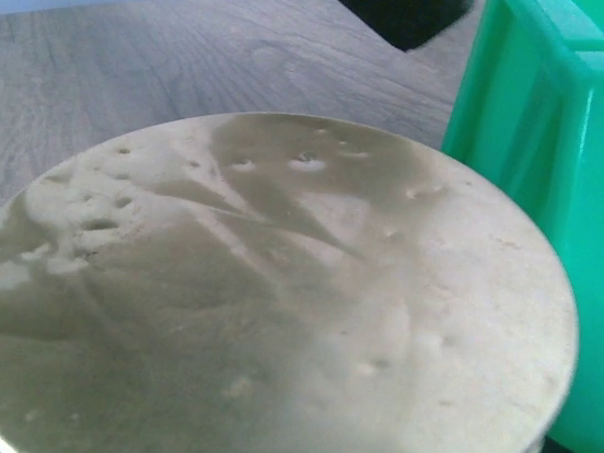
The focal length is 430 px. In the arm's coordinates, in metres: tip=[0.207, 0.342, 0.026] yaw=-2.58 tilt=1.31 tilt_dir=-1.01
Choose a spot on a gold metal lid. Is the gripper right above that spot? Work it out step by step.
Gold metal lid: at (239, 315)
Going straight down, the gripper lands at: (259, 410)
Error right in the picture ≈ -0.002 m
Error up in the picture ≈ -0.015 m (measured parallel to the ground, though from here the point appears above the landing spot)
Picture right, in the arm's axes = (cos(yaw), sin(yaw)) = (cos(-2.58), sin(-2.58)) = (-0.846, -0.533)
Picture up, in the arm's axes = (-sin(yaw), cos(yaw)) = (0.533, -0.846)
Move = error right · picture right + error up · picture up = -0.002 · (-0.846, -0.533) + (-0.015) · (0.533, -0.846) = (-0.006, 0.014) m
Goal = tip + move = (0.207, 0.342) + (-0.006, 0.014) = (0.201, 0.356) m
Distance to move = √((-0.006)² + 0.014²) = 0.015 m
Lined up (within 0.02 m)? 0.015 < 0.02, so yes
